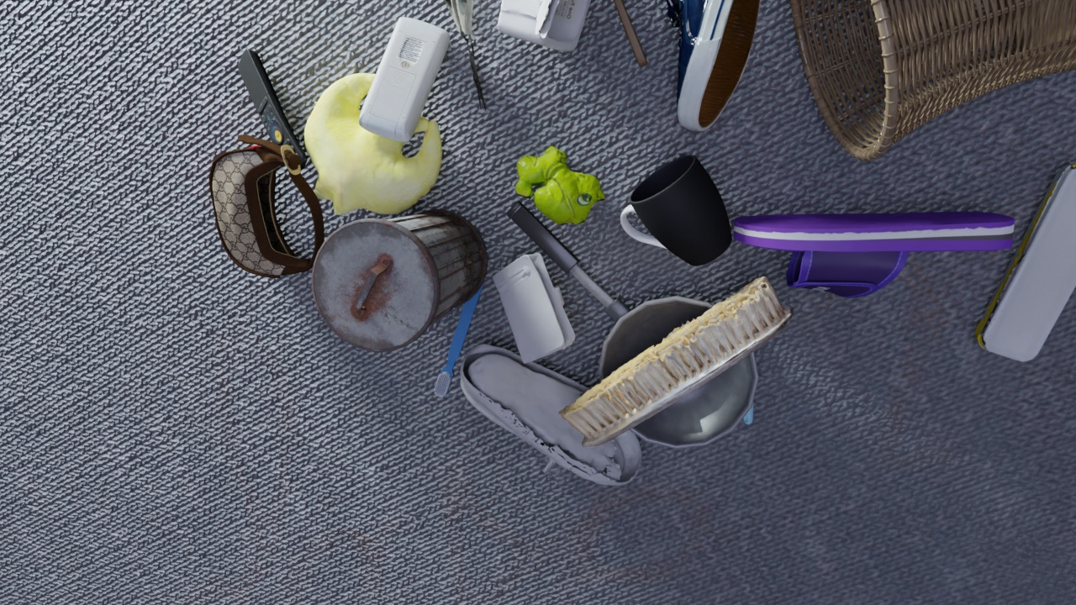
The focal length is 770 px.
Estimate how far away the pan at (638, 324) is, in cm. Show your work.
Edges: (518, 202), (675, 447)
Physical size parallel to the image plane ≈ 33.6 cm
Apparent size = √((675 − 518)² + (447 − 202)²) = 291 px
Distance = focal length × physical size / apparent size = 770 × 33.6 / 291 = 88.9 cm
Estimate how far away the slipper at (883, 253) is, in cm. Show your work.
Edges: (734, 239), (1012, 236)
Physical size parallel to the image plane ≈ 28.8 cm
Apparent size = √((1012 − 734)² + (239 − 236)²) = 278 px
Distance = focal length × physical size / apparent size = 770 × 28.8 / 278 = 79.8 cm
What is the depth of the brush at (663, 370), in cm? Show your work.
Edges: (575, 428), (778, 300)
Physical size parallel to the image plane ≈ 25.6 cm
Apparent size = √((778 − 575)² + (428 − 300)²) = 240 px
Distance = focal length × physical size / apparent size = 770 × 25.6 / 240 = 82.1 cm
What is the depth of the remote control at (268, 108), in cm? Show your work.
Edges: (247, 50), (303, 167)
Physical size parallel to the image plane ≈ 15.0 cm
Apparent size = √((303 − 247)² + (167 − 50)²) = 130 px
Distance = focal length × physical size / apparent size = 770 × 15.0 / 130 = 88.8 cm
